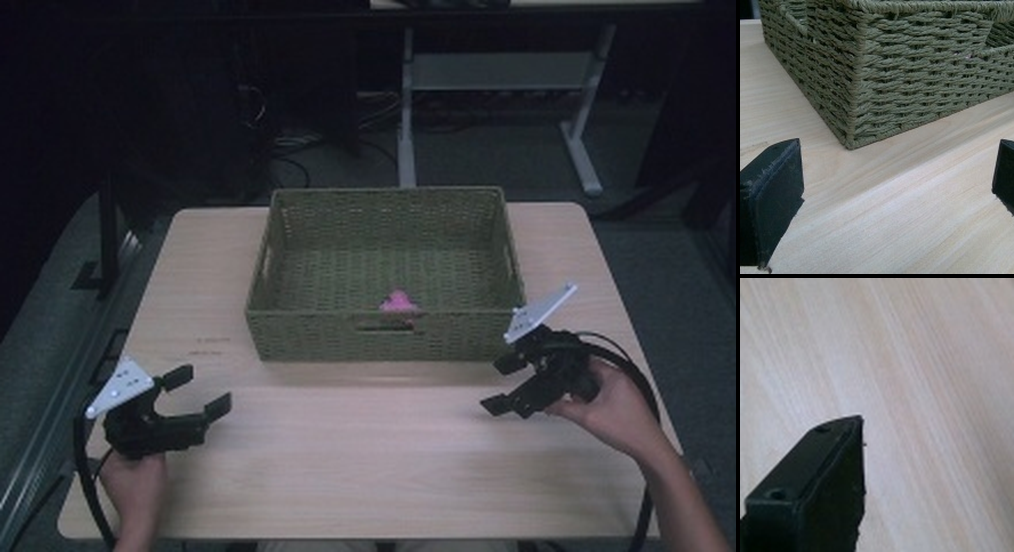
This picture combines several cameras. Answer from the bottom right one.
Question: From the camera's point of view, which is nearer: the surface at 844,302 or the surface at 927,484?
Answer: the surface at 927,484

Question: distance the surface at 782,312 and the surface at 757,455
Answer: 7.1 cm

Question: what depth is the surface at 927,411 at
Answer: 19.4 cm

